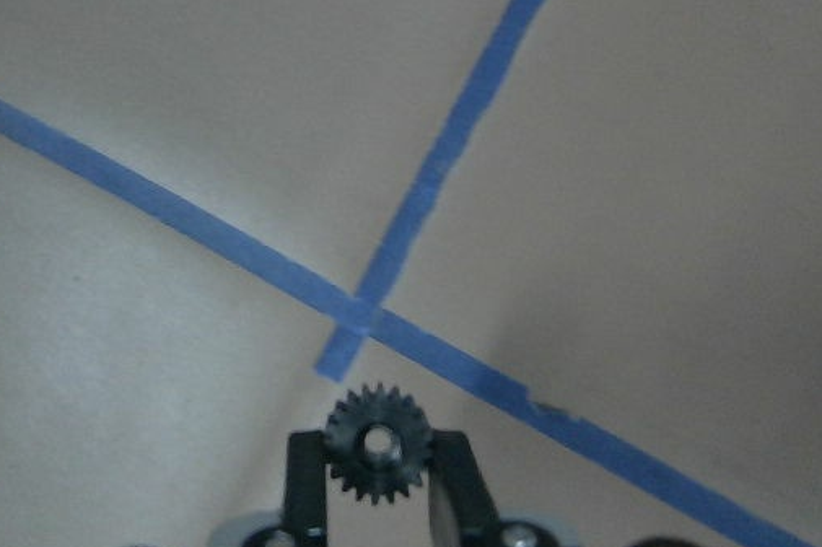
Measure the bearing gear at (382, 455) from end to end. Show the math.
Real span ≈ 2.2 cm
Opposite edges: (367, 386), (392, 502)
Span in the image = sqrt((392 - 367)^2 + (502 - 386)^2) = 119 px
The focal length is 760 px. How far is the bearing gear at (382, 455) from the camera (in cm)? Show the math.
Depth = focal length * real span / span in the image = 760 * 2.2 / 119 = 14.1 cm
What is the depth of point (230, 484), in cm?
23.4
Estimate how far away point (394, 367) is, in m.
0.232
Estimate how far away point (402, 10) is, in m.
0.241
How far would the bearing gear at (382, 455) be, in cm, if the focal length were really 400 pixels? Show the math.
Depth = focal length * real span / span in the image = 400 * 2.2 / 119 = 7.4 cm
